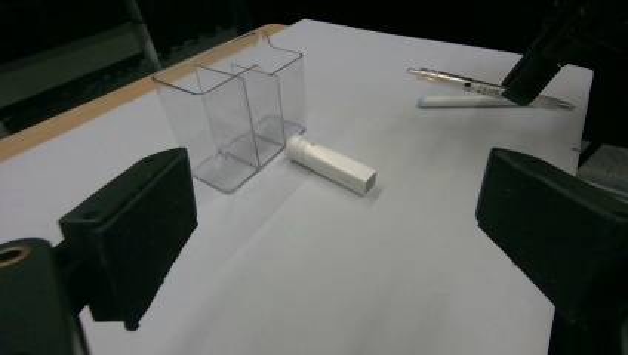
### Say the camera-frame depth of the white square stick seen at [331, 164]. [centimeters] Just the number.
28.9

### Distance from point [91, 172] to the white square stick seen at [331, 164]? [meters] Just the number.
0.248

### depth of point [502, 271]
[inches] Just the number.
8.8

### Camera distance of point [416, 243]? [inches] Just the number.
9.7

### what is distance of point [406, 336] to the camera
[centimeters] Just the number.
19.5

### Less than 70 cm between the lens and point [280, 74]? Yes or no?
yes

